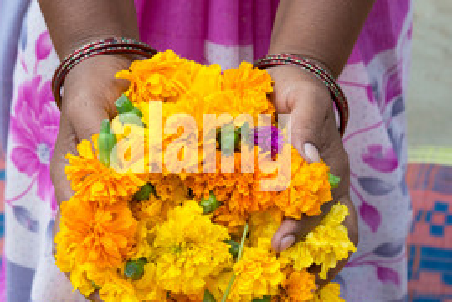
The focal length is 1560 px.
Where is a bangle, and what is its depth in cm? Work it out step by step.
Location: (96, 52)
Endpoints: (52, 78), (139, 41)
Apparent size = √((139 - 52)² + (78 - 41)²) = 95 px
Physical size ≈ 5.7 cm
Distance = focal length × physical size / apparent size = 1560 × 5.7 / 95 = 93.6 cm
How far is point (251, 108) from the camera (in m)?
0.867
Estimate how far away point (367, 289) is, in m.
1.287
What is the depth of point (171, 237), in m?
0.848
